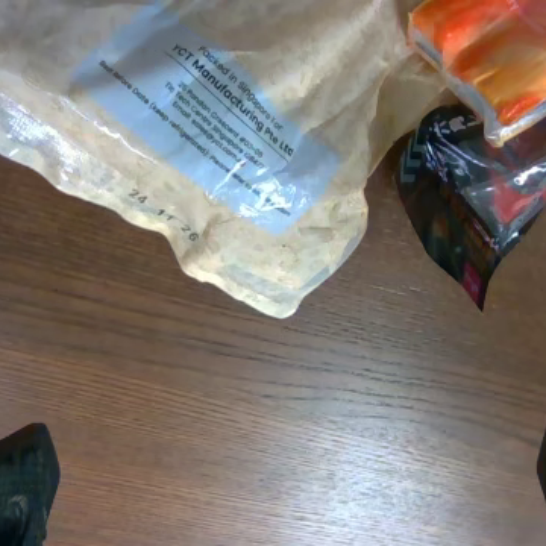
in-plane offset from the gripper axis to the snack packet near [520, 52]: Right 0.062 metres; up 0.068 metres
